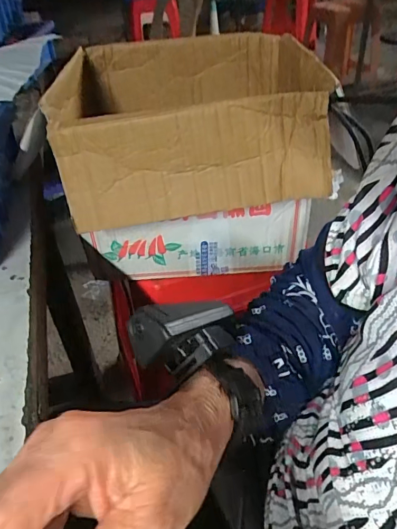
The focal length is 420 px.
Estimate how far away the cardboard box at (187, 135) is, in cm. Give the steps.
Edge pixels: (46, 129), (338, 85)
True span ≈ 37.6 cm
Span in pixels = √((338 − 46)² + (129 − 85)²) = 295 px
Distance from the camera = focal length × true span / span in pixels = 420 × 37.6 / 295 = 53.5 cm
